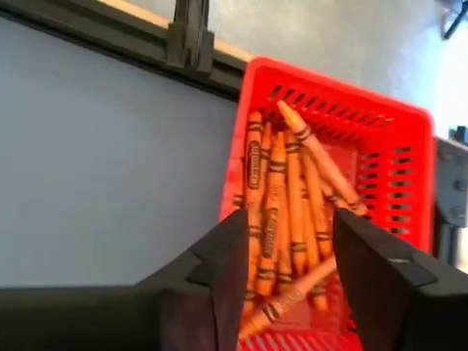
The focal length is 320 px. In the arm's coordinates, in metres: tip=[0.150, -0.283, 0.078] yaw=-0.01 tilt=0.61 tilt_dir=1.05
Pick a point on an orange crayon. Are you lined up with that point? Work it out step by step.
Orange crayon: at (276, 189)
Spot straight below the gripper: (230, 227)
Gap right in the image ≈ 0.020 m
Gap up in the image ≈ 0.021 m
Image right, in the arm's axes = (cos(yaw), sin(yaw)) = (cos(-0.01), sin(-0.01)) = (1.000, -0.010)
Image up, in the arm's axes = (-sin(yaw), cos(yaw)) = (0.010, 1.000)
Move = gap right × image right + gap up × image up = 0.020 × (1.000, -0.010) + 0.021 × (0.010, 1.000) = (0.020, 0.021) m
New position = tip + move = (0.150, -0.283) + (0.020, 0.021) = (0.170, -0.262) m
Length of the move = √(0.020² + 0.021²) = 0.029 m
Lined up (within 0.02 m)? 0.029 ≥ 0.02, so no
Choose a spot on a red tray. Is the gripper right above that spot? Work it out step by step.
Red tray: at (373, 131)
Spot straight below the gripper: (230, 227)
Gap right in the image ≈ 0.082 m
Gap up in the image ≈ 0.060 m
Image right, in the arm's axes = (cos(yaw), sin(yaw)) = (cos(-0.01), sin(-0.01)) = (1.000, -0.010)
Image up, in the arm's axes = (-sin(yaw), cos(yaw)) = (0.010, 1.000)
Move = gap right × image right + gap up × image up = 0.082 × (1.000, -0.010) + 0.060 × (0.010, 1.000) = (0.083, 0.059) m
New position = tip + move = (0.150, -0.283) + (0.083, 0.059) = (0.233, -0.224) m
Length of the move = √(0.083² + 0.059²) = 0.102 m
Lined up (within 0.02 m)? 0.102 ≥ 0.02, so no
